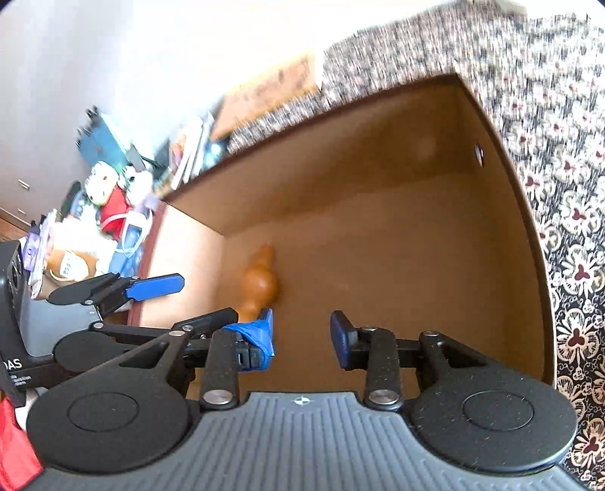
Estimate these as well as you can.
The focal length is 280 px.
Estimate depth: the spot at pixel x=343, y=150.
Answer: 22.4 centimetres
Estimate depth: the spot at pixel x=338, y=381.
Answer: 21.1 centimetres
Estimate depth: the spot at pixel x=360, y=283.
Answer: 23.7 centimetres
Estimate depth: the spot at pixel x=278, y=367.
Answer: 24.6 centimetres
